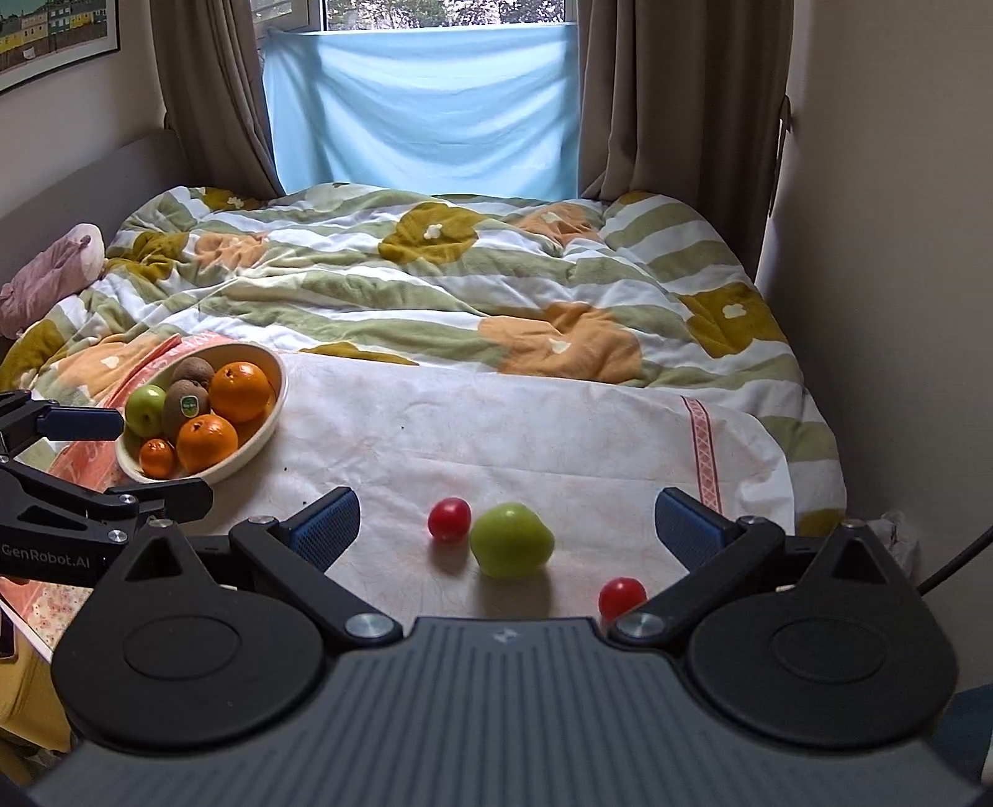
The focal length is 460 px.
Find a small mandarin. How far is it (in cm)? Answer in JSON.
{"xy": [154, 458], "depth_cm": 33.4}
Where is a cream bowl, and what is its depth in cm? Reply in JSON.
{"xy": [273, 410], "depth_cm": 38.3}
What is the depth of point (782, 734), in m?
0.033
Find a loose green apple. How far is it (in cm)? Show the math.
Location: (511, 539)
Opposite edges: (476, 560), (545, 524)
Size in the image = √((545 − 476)² + (560 − 524)²) = 78 px
Real size ≈ 5.2 cm
Distance = focal length × real size ÷ size in the image = 460 × 5.2 ÷ 78 = 30.7 cm
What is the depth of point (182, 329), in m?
0.901
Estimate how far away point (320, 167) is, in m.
1.476
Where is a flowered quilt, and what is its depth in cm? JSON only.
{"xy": [434, 274], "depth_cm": 96.9}
